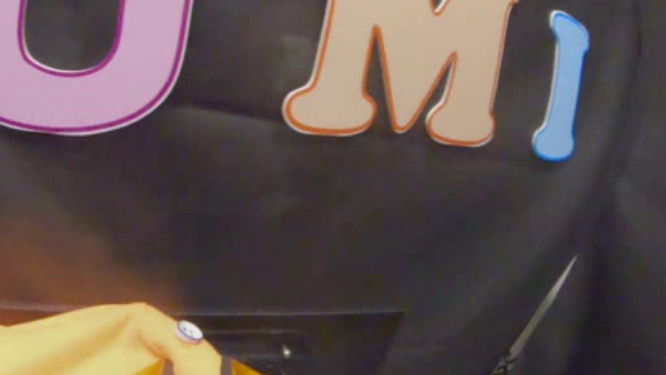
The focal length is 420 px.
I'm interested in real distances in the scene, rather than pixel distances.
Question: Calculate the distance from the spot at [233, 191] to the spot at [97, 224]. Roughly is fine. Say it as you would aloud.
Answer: One hundred sixty-three millimetres

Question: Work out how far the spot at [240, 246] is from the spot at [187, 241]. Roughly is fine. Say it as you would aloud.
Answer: Sixty-three millimetres

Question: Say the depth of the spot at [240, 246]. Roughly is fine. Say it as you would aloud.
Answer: Four hundred eighty-one millimetres

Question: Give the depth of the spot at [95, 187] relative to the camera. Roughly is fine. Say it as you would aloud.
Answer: Four hundred one millimetres

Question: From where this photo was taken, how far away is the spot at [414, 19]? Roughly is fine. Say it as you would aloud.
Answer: Four hundred twenty-four millimetres

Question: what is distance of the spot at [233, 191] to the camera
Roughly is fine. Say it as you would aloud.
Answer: Four hundred fifty millimetres

